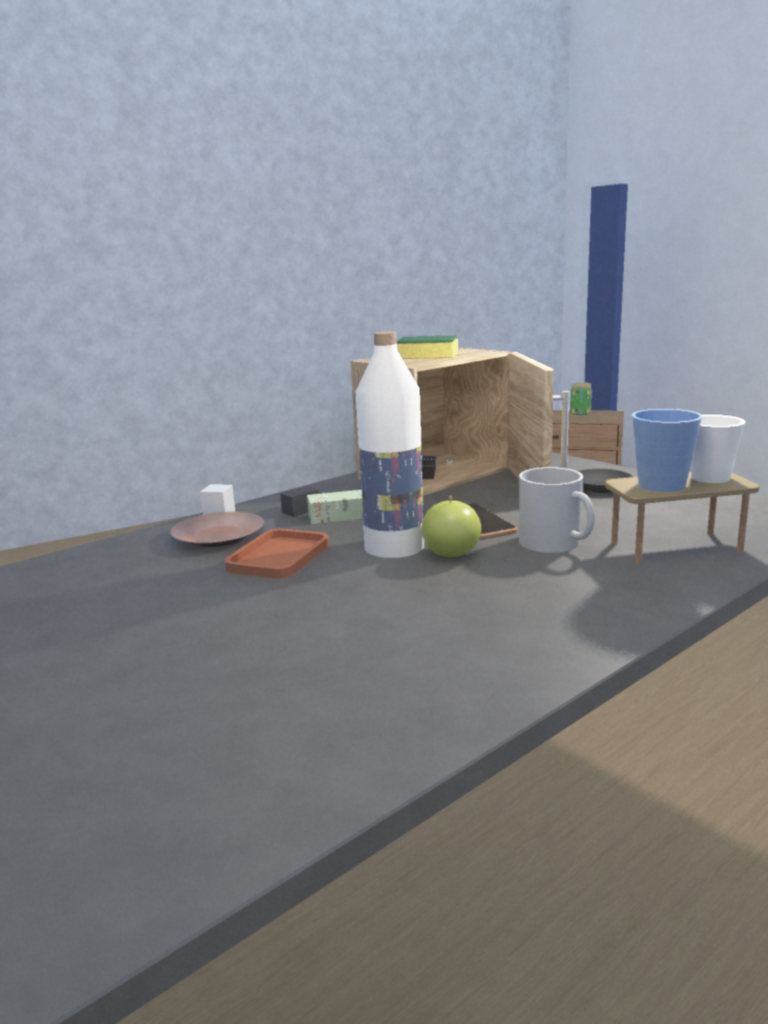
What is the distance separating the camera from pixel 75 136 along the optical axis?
3295mm

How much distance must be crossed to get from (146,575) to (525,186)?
12.911ft

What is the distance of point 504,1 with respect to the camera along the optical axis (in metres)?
4.003

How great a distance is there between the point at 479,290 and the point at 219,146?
5.217 feet

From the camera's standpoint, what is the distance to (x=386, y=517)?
3.587 feet

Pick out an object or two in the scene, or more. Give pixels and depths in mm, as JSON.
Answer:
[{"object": "cup", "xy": [716, 448], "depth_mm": 1041}, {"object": "bottle", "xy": [390, 453], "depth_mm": 1063}]

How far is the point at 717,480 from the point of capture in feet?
3.478

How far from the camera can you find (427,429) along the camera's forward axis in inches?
62.93

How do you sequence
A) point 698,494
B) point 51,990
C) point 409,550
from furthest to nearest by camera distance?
point 409,550 → point 698,494 → point 51,990

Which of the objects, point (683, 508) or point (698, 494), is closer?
point (698, 494)

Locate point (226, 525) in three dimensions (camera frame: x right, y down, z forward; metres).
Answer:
(-0.256, 0.022, 1.266)

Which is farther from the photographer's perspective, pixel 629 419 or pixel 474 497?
pixel 629 419

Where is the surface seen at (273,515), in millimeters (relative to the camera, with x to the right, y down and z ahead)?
(-187, 6, 1318)

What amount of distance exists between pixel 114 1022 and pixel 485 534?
80.5 centimetres

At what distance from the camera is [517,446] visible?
1.437 m

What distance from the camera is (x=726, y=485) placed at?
1050 millimetres

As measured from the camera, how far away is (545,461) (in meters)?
1.275

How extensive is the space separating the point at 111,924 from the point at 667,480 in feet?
2.683
